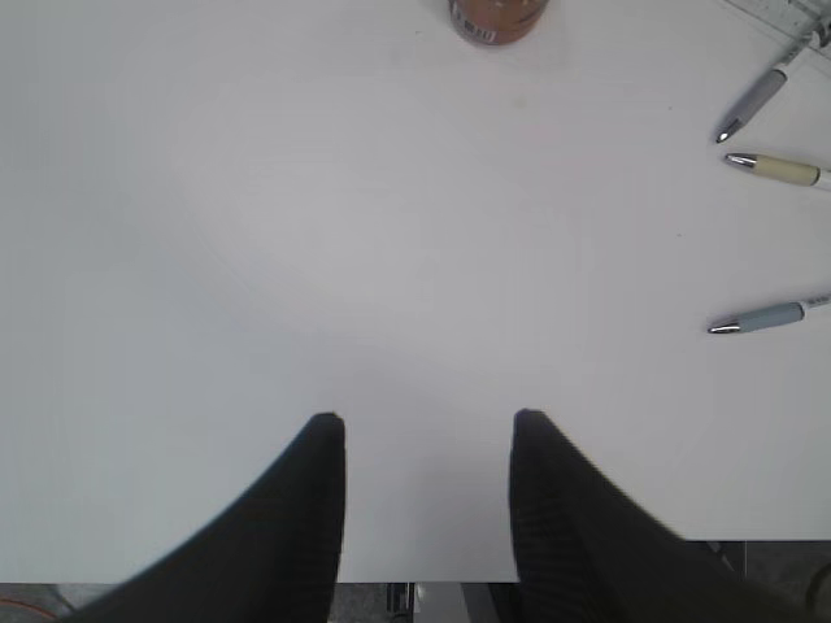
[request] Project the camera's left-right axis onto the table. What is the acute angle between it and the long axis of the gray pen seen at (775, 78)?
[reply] approx. 47°
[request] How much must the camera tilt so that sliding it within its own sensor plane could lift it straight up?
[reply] approx. 87°
